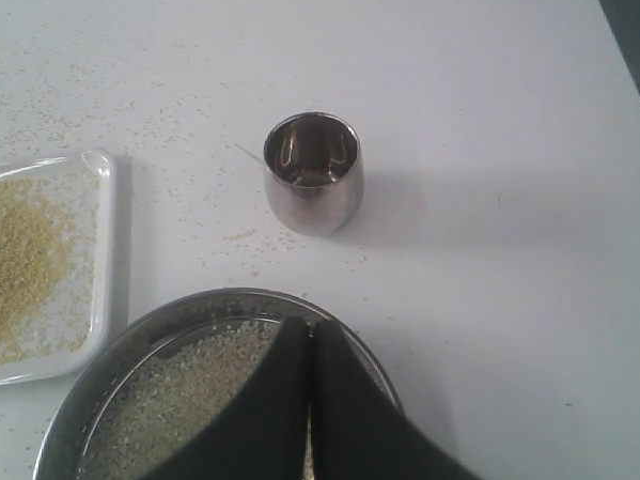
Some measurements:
The distance from the camera to point (369, 73) comes out to 50.0 cm.
From the viewpoint of this photo, point (487, 79) is 48.6 cm away.
Point (369, 73) and point (119, 386) are 34.5 cm apart.
The picture puts point (420, 34) at a depth of 52.1 cm.
The distance from the camera to point (266, 17) is 54.8 cm.
Measured from the camera, the closer of point (211, 432) and point (433, 121) is point (211, 432).
